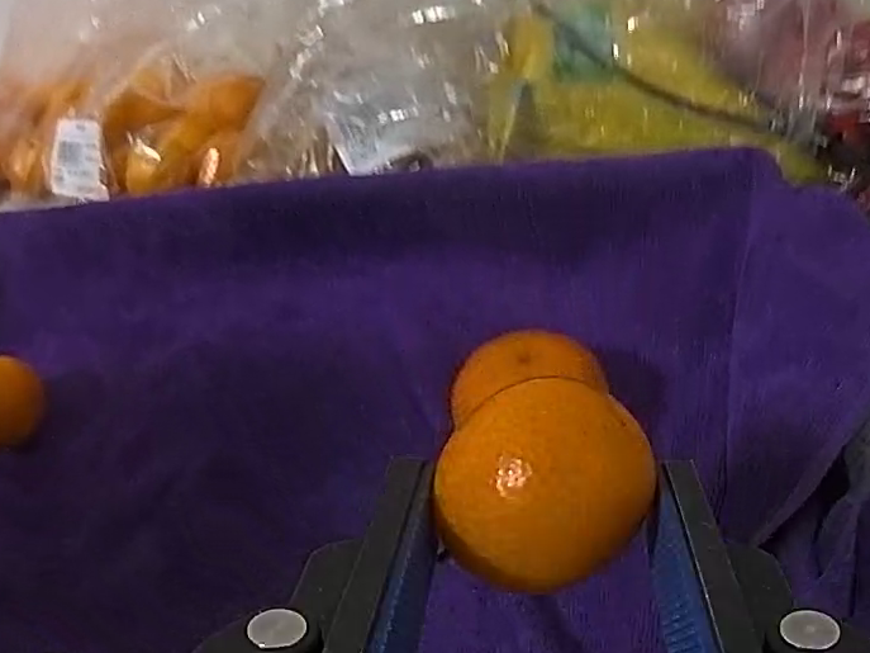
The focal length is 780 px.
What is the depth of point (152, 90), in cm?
31.9
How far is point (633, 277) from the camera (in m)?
0.252
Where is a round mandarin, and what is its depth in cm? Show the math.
Position in the image: (545, 482)
Opposite edges: (456, 558), (628, 414)
Apparent span = sqrt((628 - 456)**2 + (558 - 414)**2) = 224 px
True span ~ 3.2 cm
Depth = focal length * true span / apparent span = 780 * 3.2 / 224 = 11.1 cm
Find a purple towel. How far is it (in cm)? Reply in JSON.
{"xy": [236, 356], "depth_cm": 25.2}
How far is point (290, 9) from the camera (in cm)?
31.0
